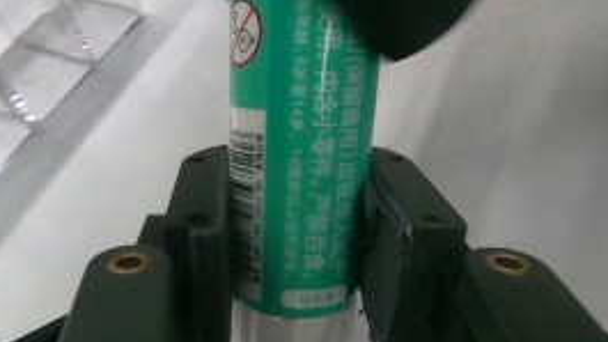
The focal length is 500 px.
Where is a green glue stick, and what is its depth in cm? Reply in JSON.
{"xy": [301, 63], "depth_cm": 8.4}
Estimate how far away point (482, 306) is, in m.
0.07
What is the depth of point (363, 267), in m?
0.10
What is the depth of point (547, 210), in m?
0.16
